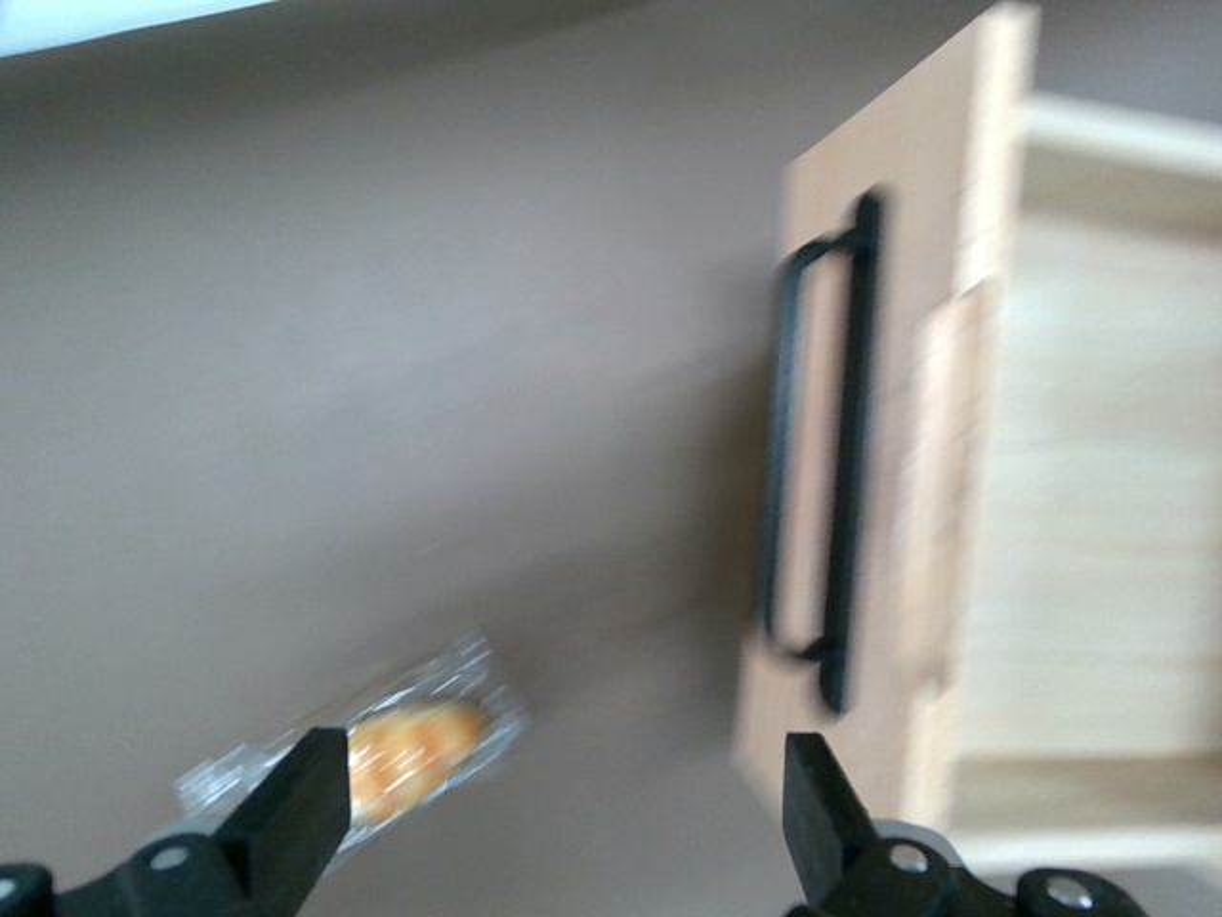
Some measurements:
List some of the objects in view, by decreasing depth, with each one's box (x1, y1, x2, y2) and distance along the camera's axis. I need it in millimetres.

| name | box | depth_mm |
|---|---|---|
| plastic wrapped bread | [176, 634, 527, 858] | 476 |
| wooden cabinet | [735, 4, 1222, 867] | 397 |

